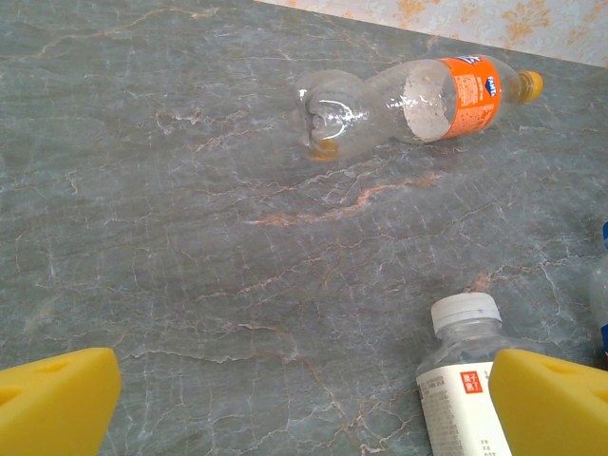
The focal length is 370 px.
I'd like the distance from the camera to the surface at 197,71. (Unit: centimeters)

It's roughly 36.3 centimeters from the lens.

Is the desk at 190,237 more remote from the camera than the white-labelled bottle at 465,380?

Yes.

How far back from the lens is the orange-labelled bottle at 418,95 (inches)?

Roughly 11.9 inches.

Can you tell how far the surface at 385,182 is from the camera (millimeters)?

325 millimeters from the camera.

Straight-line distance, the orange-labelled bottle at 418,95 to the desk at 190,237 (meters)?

Around 0.211 meters, point to point.

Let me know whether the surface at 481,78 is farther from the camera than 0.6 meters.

No.

